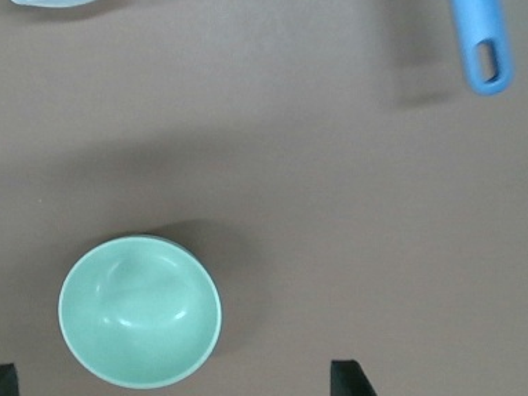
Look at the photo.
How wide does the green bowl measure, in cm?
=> 13.8
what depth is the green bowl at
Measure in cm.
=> 48.5
